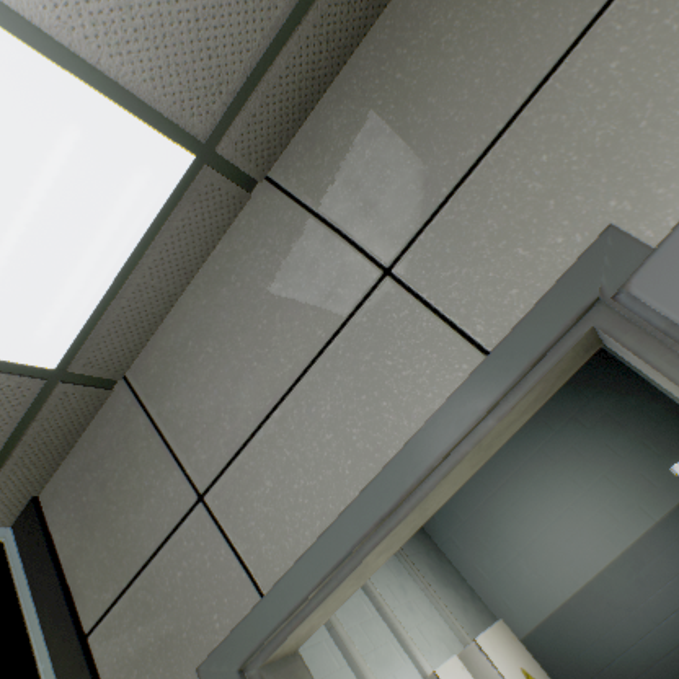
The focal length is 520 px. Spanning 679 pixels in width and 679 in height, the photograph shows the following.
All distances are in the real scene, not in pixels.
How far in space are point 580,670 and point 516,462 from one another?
5.51ft

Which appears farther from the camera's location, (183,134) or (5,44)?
(183,134)

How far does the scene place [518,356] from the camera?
129 cm

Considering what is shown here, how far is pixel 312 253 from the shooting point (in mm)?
1745

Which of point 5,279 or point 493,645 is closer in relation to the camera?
point 5,279

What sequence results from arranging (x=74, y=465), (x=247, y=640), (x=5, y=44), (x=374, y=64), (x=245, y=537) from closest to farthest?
(x=5, y=44) → (x=247, y=640) → (x=245, y=537) → (x=374, y=64) → (x=74, y=465)

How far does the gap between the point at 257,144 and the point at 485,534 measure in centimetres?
422

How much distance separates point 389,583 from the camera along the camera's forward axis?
12.7 feet

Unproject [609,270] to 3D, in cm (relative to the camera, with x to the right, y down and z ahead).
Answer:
(61, -16, 122)

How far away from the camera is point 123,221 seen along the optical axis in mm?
1709

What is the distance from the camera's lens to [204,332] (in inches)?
76.4

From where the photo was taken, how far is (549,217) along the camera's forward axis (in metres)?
1.36

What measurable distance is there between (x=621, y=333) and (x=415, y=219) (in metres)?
0.64

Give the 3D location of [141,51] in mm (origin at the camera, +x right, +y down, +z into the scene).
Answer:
(-546, -788, 1431)

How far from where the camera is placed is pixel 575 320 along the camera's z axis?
124 cm

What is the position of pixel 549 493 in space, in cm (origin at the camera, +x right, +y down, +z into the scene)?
(183, 136, 463)

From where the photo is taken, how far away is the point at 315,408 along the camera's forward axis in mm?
1603

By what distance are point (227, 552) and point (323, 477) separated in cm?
44

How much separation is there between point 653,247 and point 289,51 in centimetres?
122

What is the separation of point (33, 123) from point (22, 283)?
0.51 m

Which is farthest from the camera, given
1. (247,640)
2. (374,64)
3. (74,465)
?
(74,465)

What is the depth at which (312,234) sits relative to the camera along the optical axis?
1.76m

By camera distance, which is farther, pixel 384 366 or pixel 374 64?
pixel 374 64
